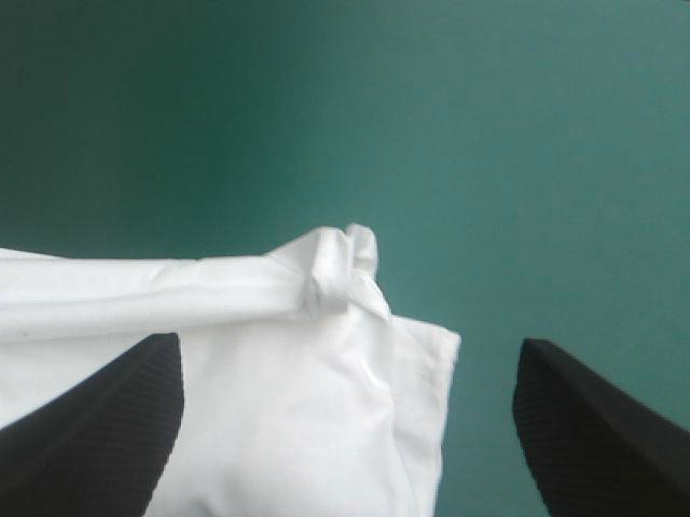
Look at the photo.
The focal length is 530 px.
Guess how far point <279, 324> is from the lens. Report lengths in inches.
11.1 inches

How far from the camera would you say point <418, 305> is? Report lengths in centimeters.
30.1 centimeters

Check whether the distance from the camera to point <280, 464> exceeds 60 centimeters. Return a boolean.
False

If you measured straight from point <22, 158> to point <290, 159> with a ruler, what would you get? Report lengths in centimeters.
16.5 centimeters

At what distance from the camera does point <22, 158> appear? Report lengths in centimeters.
33.1 centimeters

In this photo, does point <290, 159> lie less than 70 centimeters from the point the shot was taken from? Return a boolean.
True

